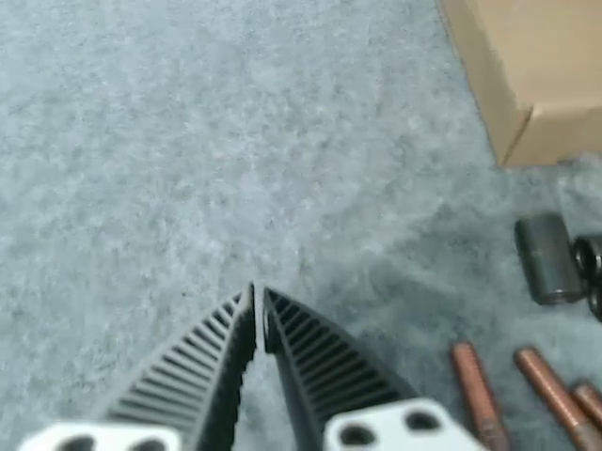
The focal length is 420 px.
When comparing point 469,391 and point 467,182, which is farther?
point 467,182

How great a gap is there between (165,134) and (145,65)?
56 mm

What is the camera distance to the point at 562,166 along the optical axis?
18.4 cm

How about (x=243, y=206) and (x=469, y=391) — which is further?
(x=243, y=206)

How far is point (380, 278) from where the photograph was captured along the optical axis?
0.562 feet

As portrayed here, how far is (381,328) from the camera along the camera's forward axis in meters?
0.163

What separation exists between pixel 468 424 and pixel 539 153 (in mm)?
114

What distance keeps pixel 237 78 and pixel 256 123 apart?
0.035 m

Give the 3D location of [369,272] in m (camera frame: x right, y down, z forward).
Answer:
(0.028, 0.017, 0.173)

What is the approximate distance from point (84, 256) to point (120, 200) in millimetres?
31

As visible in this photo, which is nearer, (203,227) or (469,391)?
(469,391)

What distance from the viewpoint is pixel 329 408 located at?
83mm

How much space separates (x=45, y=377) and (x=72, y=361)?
12 millimetres

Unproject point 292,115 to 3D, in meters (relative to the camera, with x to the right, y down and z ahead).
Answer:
(-0.005, -0.058, 0.213)

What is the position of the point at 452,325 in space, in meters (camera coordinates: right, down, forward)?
(0.057, 0.036, 0.160)

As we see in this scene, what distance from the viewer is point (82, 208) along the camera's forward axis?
0.674 feet

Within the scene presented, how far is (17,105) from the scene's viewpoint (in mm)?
240

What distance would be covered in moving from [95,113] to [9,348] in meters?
0.126

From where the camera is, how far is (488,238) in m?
0.173

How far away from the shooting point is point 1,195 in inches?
8.45

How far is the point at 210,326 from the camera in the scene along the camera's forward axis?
0.108m
